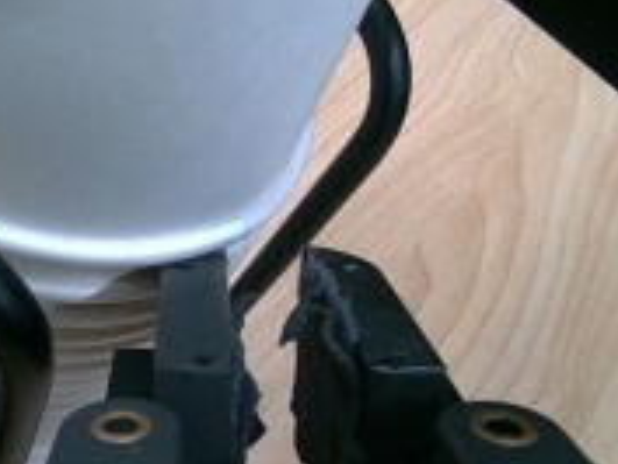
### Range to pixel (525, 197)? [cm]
The camera is 34.2 centimetres from pixel (525, 197).

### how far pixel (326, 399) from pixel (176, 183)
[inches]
I get 1.2 inches.

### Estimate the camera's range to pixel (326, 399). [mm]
Estimated at 87 millimetres.

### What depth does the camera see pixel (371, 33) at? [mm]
It's about 123 millimetres away.

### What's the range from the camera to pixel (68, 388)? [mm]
105 millimetres or so.

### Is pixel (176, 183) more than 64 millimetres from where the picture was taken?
yes

